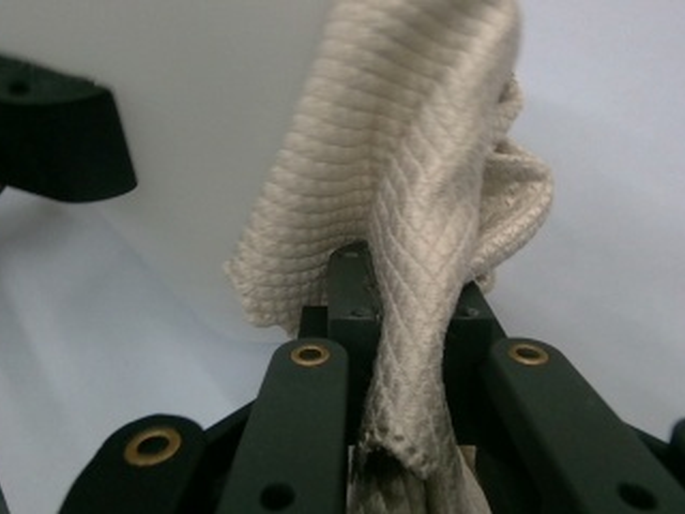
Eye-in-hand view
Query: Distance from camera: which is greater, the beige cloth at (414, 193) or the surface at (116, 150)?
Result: the surface at (116, 150)
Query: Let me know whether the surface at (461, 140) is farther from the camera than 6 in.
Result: no
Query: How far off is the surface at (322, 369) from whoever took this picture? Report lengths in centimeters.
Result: 7.0 cm
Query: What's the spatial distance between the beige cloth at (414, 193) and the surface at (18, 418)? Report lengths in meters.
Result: 0.159 m
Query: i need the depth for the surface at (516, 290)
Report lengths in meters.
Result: 0.142 m
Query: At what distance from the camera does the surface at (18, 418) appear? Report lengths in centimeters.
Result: 15.9 cm
